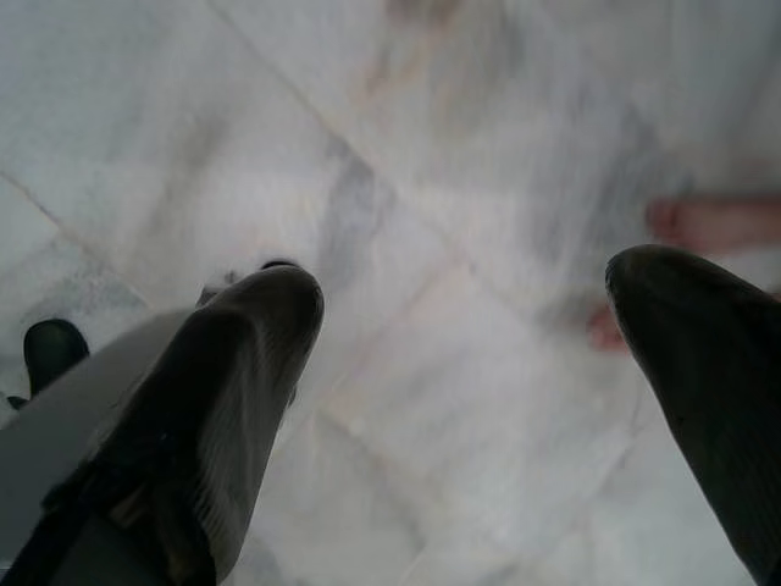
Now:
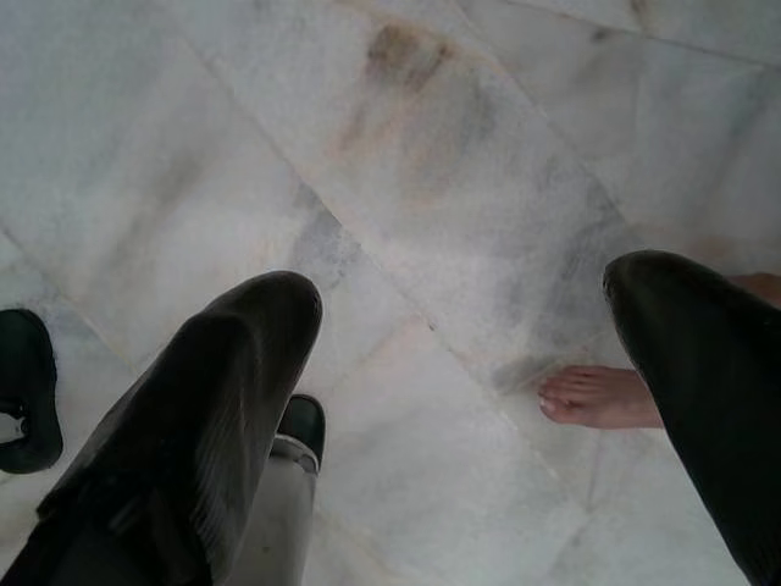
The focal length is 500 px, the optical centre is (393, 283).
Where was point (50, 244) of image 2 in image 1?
[88, 216]
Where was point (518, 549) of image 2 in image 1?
[566, 475]
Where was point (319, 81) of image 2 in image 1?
[339, 22]
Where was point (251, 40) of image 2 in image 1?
out of view
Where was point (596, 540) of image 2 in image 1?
[640, 460]
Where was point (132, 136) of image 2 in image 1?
[154, 97]
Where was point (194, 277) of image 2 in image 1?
[233, 238]
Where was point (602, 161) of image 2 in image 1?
[636, 85]
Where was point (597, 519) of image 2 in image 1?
[641, 441]
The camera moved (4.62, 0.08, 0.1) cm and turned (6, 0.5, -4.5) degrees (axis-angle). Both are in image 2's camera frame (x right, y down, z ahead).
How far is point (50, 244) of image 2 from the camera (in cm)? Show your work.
Same point in image 1: (88, 216)
Lens distortion: small
Without the rotation = (88, 216) rotated by (-6, -0.5, 4.5) degrees = (89, 245)
Shift in x = 89 − 50 = 39 px
Pixels from centre = 89 − 393 = -304 px
Depth = (focal length × move right − pixels from centre × move ahead) / shift = (500 × 4.62 − (-304) × 0.1) / 39 = (2310 − (-30.4)) / 39 = 2340.4 / 39 = 60.0 cm
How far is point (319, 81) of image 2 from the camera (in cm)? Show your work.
Same point in image 1: (339, 22)
Lens distortion: small
Without the rotation = (339, 22) rotated by (-6, -0.5, 4.5) degrees = (355, 82)
Shift in x = 355 − 319 = 36 px
Pixels from centre = 355 − 393 = -38 px
Depth = (focal length × move right − pixels from centre × move ahead) / shift = (500 × 4.62 − (-38) × 0.1) / 36 = (2310 − (-3.8)) / 36 = 2313.8 / 36 = 64.3 cm
